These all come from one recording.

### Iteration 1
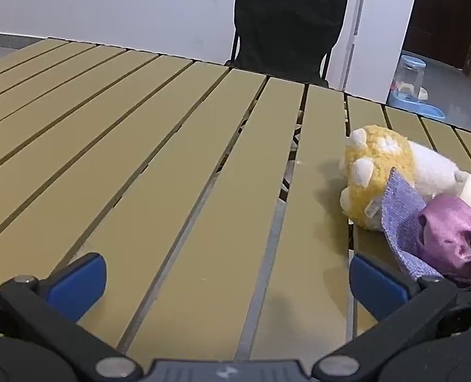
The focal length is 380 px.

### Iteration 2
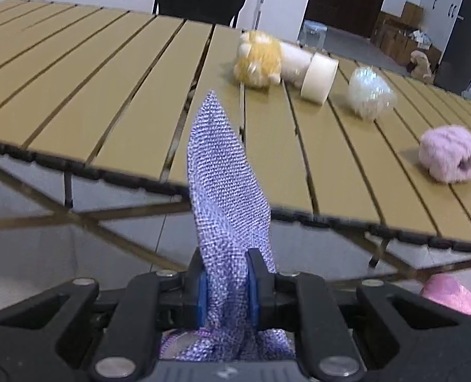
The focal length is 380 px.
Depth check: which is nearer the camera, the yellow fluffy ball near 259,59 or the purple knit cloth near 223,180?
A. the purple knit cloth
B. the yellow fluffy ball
A. the purple knit cloth
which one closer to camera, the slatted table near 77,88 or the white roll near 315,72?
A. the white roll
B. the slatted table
B. the slatted table
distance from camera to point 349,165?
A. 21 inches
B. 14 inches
B. 14 inches
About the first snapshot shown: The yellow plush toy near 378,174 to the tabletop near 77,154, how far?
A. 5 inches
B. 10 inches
B. 10 inches
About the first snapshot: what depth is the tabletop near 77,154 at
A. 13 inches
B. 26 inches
A. 13 inches
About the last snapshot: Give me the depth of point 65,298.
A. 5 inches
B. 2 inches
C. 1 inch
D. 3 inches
D. 3 inches
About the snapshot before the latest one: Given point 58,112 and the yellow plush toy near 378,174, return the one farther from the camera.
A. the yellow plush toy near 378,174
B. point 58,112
B. point 58,112
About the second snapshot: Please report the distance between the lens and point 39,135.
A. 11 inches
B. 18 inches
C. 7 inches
A. 11 inches
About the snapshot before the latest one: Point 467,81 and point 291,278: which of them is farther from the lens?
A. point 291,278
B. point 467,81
B. point 467,81
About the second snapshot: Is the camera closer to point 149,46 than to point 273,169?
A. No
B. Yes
A. No
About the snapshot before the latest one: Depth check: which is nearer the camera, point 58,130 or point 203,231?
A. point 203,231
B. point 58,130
A. point 203,231
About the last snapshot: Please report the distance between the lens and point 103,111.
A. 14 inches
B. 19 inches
A. 14 inches
